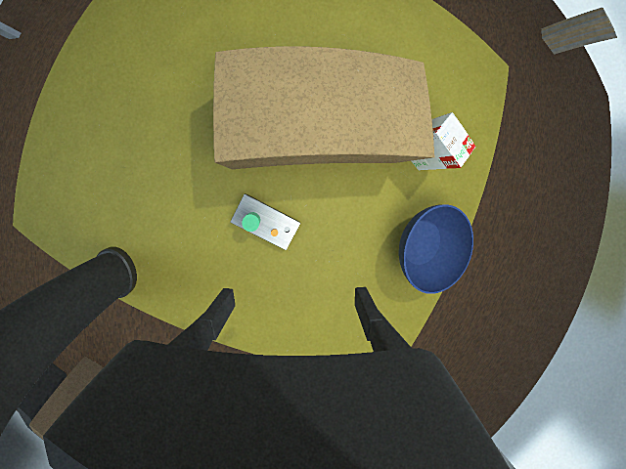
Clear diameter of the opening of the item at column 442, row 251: 140 millimetres
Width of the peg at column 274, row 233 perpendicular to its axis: 10 millimetres
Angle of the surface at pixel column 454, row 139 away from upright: 90°
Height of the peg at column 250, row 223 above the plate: 30 millimetres
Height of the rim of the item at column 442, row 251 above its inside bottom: 58 millimetres
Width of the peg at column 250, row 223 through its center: 23 millimetres
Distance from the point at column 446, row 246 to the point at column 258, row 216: 333 millimetres
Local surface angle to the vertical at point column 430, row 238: 90°
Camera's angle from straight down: 15°
